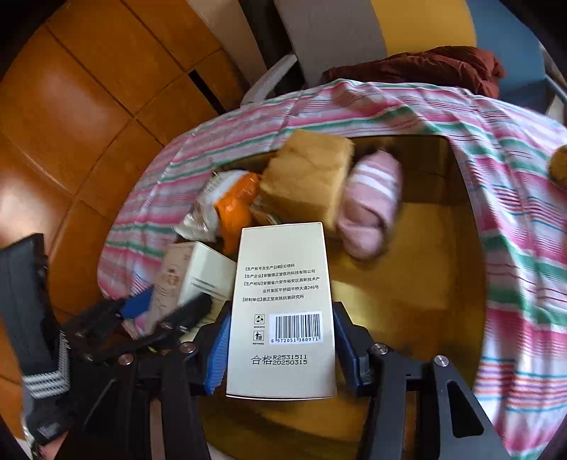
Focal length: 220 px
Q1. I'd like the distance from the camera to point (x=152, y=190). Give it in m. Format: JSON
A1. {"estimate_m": 0.448}

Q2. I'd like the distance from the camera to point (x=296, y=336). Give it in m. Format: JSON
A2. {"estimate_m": 0.092}

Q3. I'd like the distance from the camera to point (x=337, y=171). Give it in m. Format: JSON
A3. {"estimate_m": 0.145}

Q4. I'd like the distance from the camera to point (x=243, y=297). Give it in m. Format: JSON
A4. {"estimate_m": 0.107}

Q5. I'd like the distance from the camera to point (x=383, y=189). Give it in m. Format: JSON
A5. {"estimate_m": 0.151}

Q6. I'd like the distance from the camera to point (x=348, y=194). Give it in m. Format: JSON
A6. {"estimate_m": 0.152}

